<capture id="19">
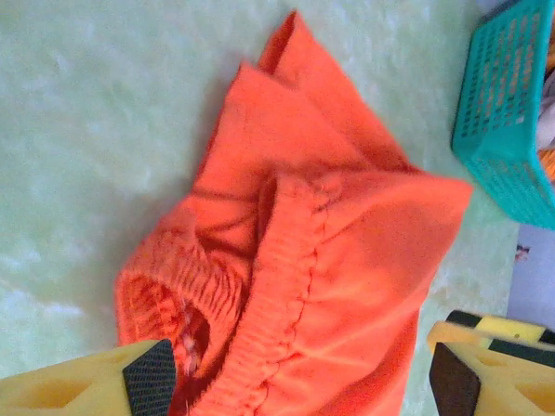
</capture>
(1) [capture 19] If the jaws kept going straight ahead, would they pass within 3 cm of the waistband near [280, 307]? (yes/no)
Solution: no
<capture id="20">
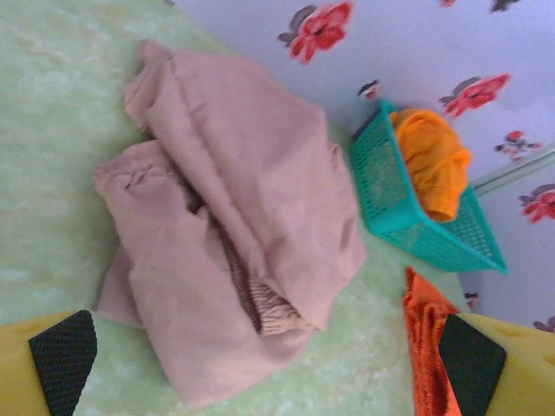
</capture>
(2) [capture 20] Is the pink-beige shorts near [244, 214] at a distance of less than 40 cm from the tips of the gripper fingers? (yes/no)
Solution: yes
